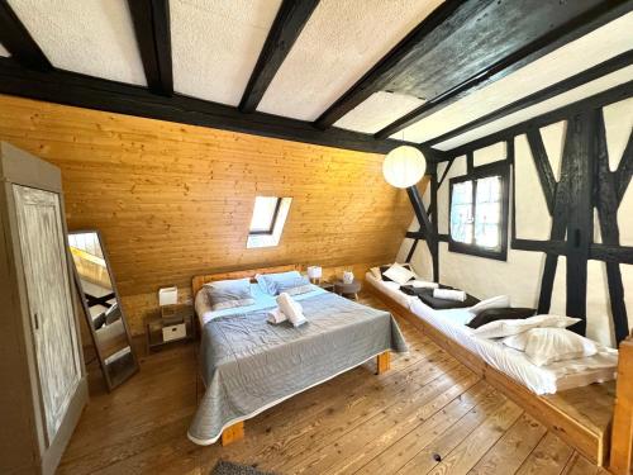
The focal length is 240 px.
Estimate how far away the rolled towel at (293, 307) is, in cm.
229.9
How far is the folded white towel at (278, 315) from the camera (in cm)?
231.8
